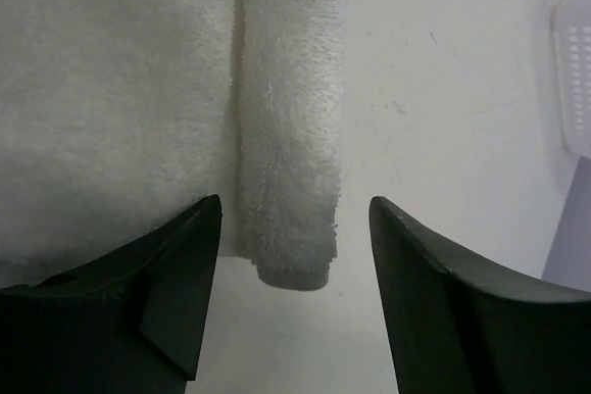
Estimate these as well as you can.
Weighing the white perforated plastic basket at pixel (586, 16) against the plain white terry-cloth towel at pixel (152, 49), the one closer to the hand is the plain white terry-cloth towel.
